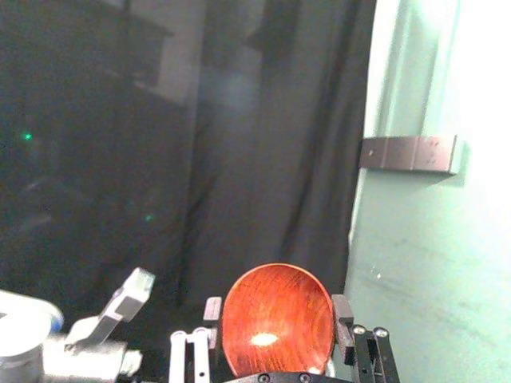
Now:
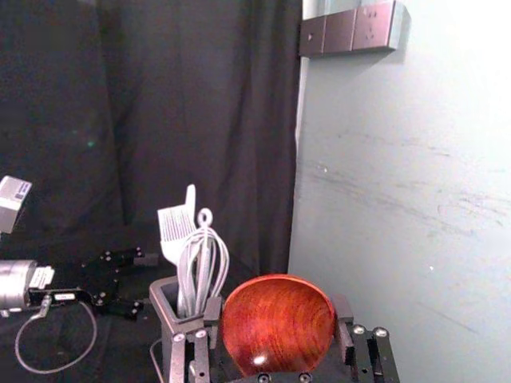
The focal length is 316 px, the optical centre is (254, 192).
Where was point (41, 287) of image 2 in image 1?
[130, 374]
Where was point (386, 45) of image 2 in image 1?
[448, 170]
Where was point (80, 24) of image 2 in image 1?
[179, 128]
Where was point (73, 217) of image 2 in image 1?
hidden
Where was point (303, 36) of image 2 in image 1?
[364, 151]
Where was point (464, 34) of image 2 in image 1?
out of view
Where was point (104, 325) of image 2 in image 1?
out of view
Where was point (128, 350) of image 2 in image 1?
out of view
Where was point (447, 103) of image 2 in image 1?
out of view
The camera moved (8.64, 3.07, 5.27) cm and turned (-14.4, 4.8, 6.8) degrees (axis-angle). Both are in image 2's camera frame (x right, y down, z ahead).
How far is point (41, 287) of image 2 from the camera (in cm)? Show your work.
Match in image 1: (130, 374)
Lens distortion: small
Corrected for the turn = (130, 374) rotated by (14.4, -4.8, -6.8) degrees = (130, 297)
Parallax in x = 130 - 41 = 89 px
Pixels from centre = 130 - 254 = -124 px
Depth = (focal length · move right - pixels from centre · move ahead) / parallax = (316 · 8.64 - (-124) · 5.27) / 89 = (2730.24 - (-653.48)) / 89 = 3383.72 / 89 = 38.0 cm
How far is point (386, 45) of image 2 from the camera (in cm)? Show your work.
Match in image 1: (448, 170)
Lens distortion: small
Corrected for the turn = (448, 170) rotated by (14.4, -4.8, -6.8) degrees = (415, 68)
Parallax in x = 415 - 386 = 29 px
Pixels from centre = 415 - 254 = 161 px
Depth = (focal length · move right - pixels from centre · move ahead) / parallax = (316 · 8.64 - 161 · 5.27) / 29 = (2730.24 - 848.47) / 29 = 1881.77 / 29 = 64.9 cm
